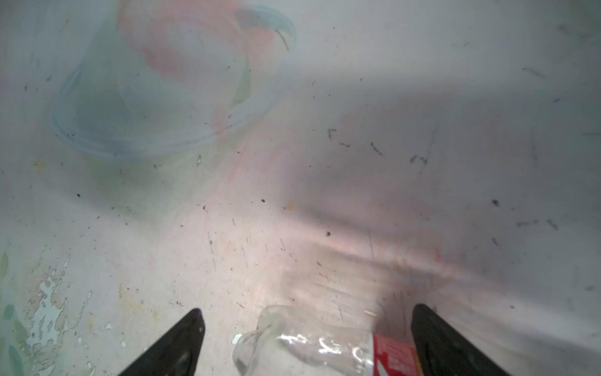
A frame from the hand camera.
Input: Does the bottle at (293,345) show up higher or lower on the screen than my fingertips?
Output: lower
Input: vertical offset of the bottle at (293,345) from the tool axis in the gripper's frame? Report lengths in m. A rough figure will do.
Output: 0.07 down
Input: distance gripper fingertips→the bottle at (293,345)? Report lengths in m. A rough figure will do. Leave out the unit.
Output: 0.07
